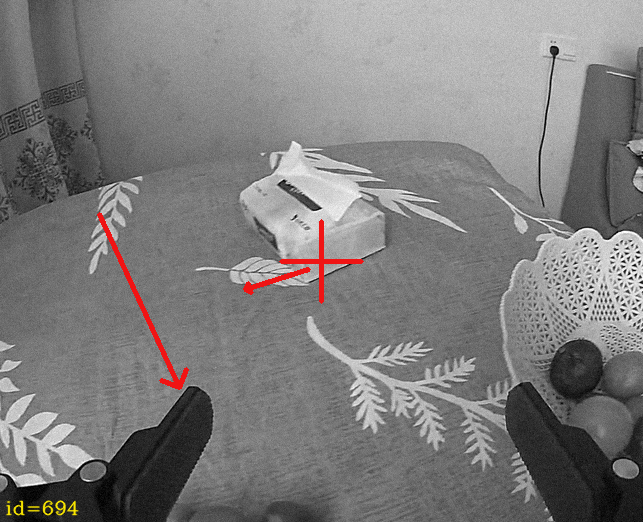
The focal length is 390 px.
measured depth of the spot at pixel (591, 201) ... 127.0 centimeters.
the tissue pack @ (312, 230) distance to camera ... 32.1 centimeters.
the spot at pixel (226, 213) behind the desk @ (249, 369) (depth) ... 16.7 centimeters.
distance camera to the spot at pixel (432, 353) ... 27.0 centimeters.
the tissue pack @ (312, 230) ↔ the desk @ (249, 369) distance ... 12.3 centimeters.
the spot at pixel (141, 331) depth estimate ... 29.9 centimeters.
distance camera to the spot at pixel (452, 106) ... 114.3 centimeters.
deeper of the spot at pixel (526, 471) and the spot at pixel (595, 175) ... The spot at pixel (595, 175).
